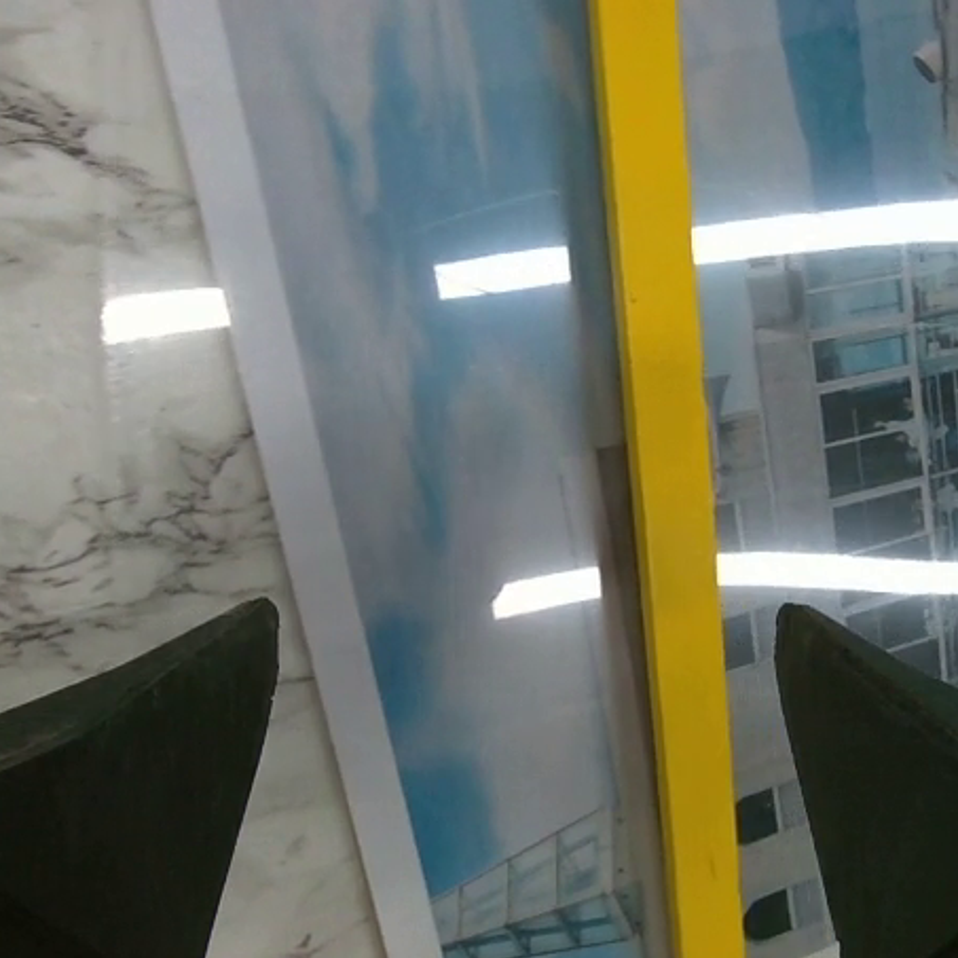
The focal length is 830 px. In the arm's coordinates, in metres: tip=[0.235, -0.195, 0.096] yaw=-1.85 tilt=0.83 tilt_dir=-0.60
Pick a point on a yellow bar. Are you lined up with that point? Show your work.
Yellow bar: at (637, 72)
Going straight down, the gripper lands at: (443, 559)
Offset right in the picture ≈ 0.045 m
Offset up in the picture ≈ 0.122 m
Picture right, in the arm's axes = (cos(yaw), sin(yaw)) = (cos(-1.85), sin(-1.85)) = (-0.276, -0.961)
Picture up, in the arm's axes = (-sin(yaw), cos(yaw)) = (0.961, -0.276)
Move = offset right × picture right + offset up × picture up = 0.045 × (-0.276, -0.961) + 0.122 × (0.961, -0.276) = (0.105, -0.077) m
Target = tip + move = (0.235, -0.195) + (0.105, -0.077) = (0.340, -0.272) m
Length of the move = √(0.105² + (-0.077)²) = 0.130 m
Lined up (within 0.02 m)? 0.130 ≥ 0.02, so no
